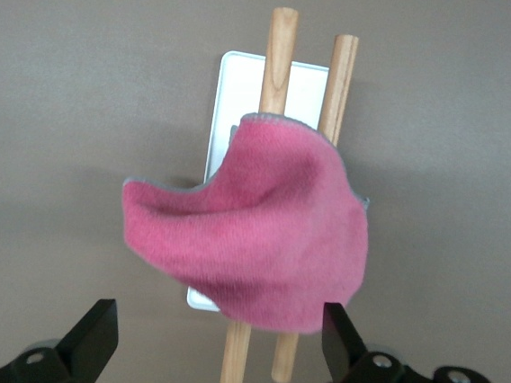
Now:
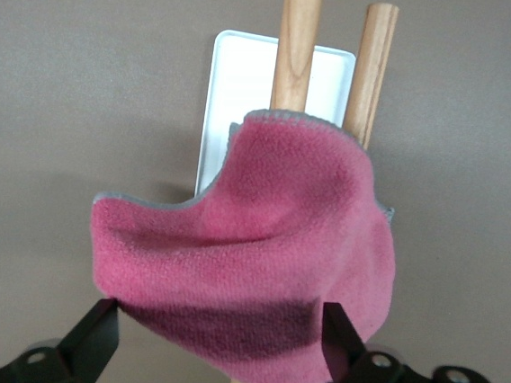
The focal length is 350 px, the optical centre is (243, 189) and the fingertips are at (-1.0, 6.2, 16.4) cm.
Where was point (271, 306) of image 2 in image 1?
[256, 255]
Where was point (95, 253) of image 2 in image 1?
[127, 220]
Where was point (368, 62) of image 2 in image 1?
[336, 78]
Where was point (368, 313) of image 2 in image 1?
[339, 276]
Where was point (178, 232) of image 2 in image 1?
[189, 209]
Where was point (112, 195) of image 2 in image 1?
[137, 179]
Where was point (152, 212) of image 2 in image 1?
[168, 193]
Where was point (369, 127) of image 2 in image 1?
[337, 128]
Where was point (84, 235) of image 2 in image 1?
[109, 219]
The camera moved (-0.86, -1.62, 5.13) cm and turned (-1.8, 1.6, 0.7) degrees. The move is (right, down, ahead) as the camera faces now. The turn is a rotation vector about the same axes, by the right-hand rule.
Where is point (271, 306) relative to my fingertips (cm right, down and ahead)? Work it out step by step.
Match in image 1: (256, 255)
Lens distortion: small
Corrected for the turn = (256, 255) rotated by (1.8, -1.6, -0.7) degrees = (247, 244)
Disparity in y = 244 - 306 = -62 px
Pixels from centre = 244 - 189 = 55 px
Depth = (focal length × move down - pixels from centre × move ahead) / disparity = (350 × (-1.62) - 55 × 5.13) / (-62) = (-567 - 282.15) / (-62) = -849.15 / (-62) = 13.7 cm
Right of the camera = (x - centre x) × depth / focal length = (271 - 243) × 13.7 / 350 = 1.1 cm
Down from the camera = (y - centre y) × depth / focal length = (306 - 189) × 13.7 / 350 = 4.6 cm
From the fingertips = (right, down, depth) - fingertips = (1.1, 4.6, 13.7) - (-1.0, 6.2, 16.4) = (2.1, -1.6, -2.7) cm
Between the fingers? no
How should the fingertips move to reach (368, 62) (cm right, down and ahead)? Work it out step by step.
Match in image 1: (336, 78)
Lens distortion: small
Corrected for the turn = (336, 78) rotated by (1.8, -1.6, -0.7) degrees = (325, 66)
Disparity in x = 325 - 368 = -43 px
Pixels from centre = 325 - 243 = 82 px
Depth = (focal length × move right - pixels from centre × move ahead) / disparity = (350 × (-0.86) - 82 × 5.13) / (-43) = (-301 - 420.66) / (-43) = -721.66 / (-43) = 16.8 cm
Right of the camera = (x - centre x) × depth / focal length = (368 - 243) × 16.8 / 350 = 6.0 cm
Down from the camera = (y - centre y) × depth / focal length = (62 - 189) × 16.8 / 350 = -6.1 cm
From the fingertips = (right, down, depth) - fingertips = (6.0, -6.1, 16.8) - (-1.0, 6.2, 16.4) = (7.0, -12.3, 0.4) cm
Between the fingers? no
